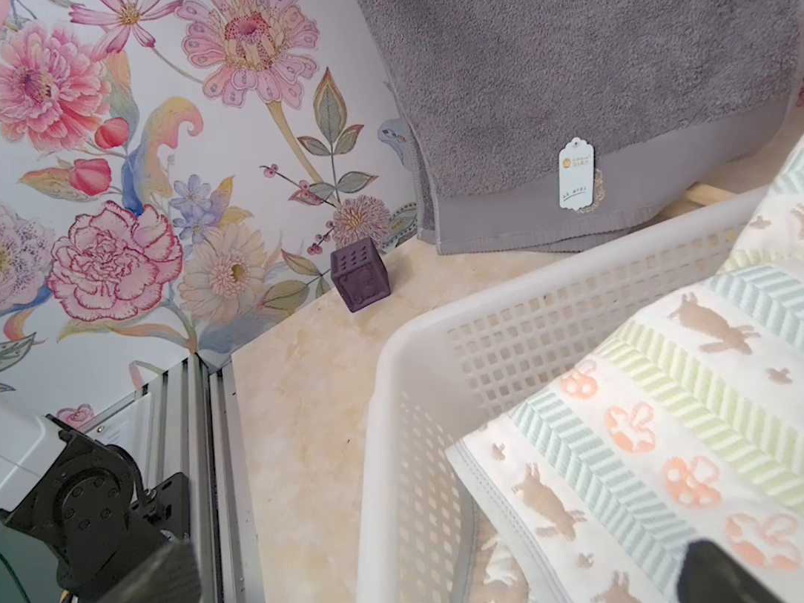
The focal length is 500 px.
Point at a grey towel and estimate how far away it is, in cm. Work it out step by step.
Location: (579, 3)
Edges: (384, 60), (798, 60)
Size in the image = 798 - 384 = 414 px
Real size ≈ 37.9 cm
Distance from the camera = focal length · real size / size in the image = 500 · 37.9 / 414 = 45.8 cm
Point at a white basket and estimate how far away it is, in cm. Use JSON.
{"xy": [485, 348], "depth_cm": 37.0}
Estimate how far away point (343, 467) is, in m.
0.440
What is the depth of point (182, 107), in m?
0.583
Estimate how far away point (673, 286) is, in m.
0.348
